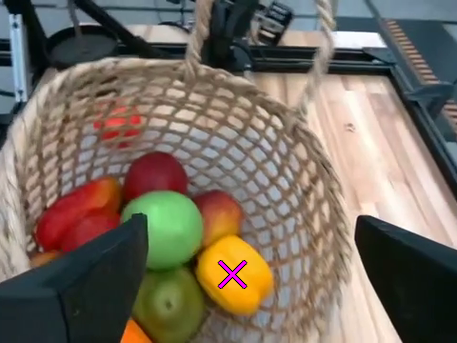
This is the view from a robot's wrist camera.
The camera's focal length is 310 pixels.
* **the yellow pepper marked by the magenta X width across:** 7.9 centimeters
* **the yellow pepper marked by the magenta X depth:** 30.7 centimeters
